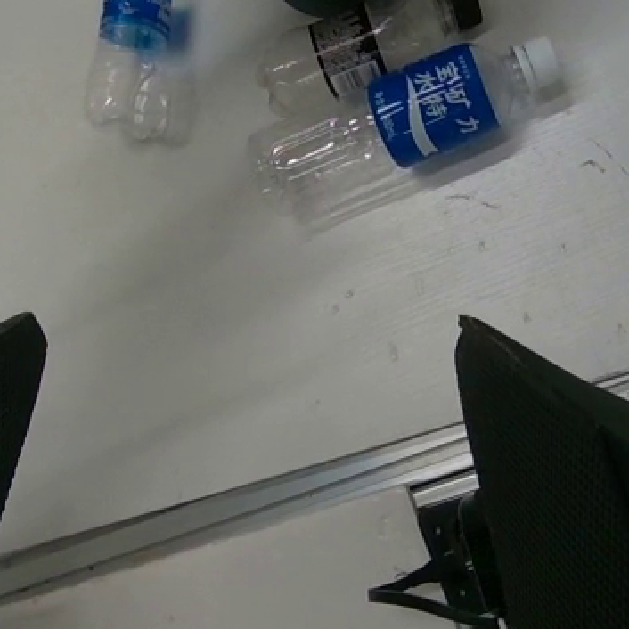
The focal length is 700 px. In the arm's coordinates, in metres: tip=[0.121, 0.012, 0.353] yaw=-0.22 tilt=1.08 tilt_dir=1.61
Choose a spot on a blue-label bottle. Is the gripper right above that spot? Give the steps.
Blue-label bottle: pixel (416, 122)
Going straight down, the gripper lands at: (500, 344)
Offset right in the image ≈ -0.037 m
Offset up in the image ≈ 0.137 m
Image right, in the arm's axes = (cos(yaw), sin(yaw)) = (cos(-0.22), sin(-0.22)) = (0.976, -0.218)
Image up, in the arm's axes = (-sin(yaw), cos(yaw)) = (0.218, 0.976)
Move = offset right × image right + offset up × image up = -0.037 × (0.976, -0.218) + 0.137 × (0.218, 0.976) = (-0.006, 0.142) m
Target = tip + move = (0.121, 0.012) + (-0.006, 0.142) = (0.115, 0.154) m
Length of the move = √((-0.006)² + 0.142²) = 0.142 m
Lined up (within 0.02 m)? 0.142 ≥ 0.02, so no
